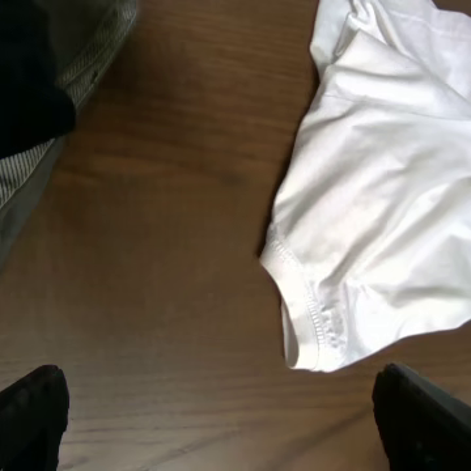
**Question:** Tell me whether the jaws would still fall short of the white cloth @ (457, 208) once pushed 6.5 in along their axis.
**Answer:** yes

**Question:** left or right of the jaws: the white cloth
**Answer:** right

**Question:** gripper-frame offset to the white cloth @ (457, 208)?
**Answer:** right by 8.2 in, then down by 2.8 in, then forward by 10.9 in

